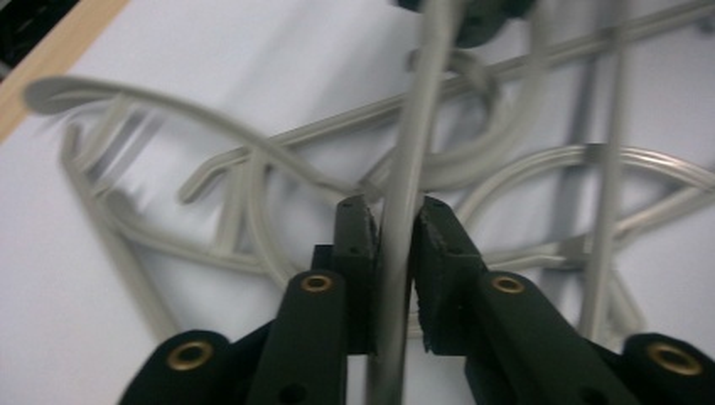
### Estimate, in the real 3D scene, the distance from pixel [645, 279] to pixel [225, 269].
~18.7 cm

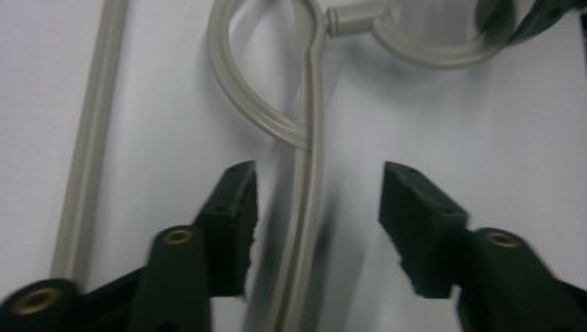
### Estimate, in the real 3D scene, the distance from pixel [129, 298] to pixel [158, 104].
~10.0 cm

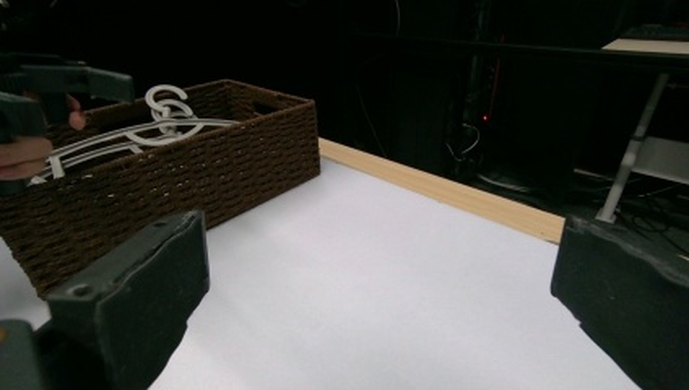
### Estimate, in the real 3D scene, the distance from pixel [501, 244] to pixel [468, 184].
~148.6 cm

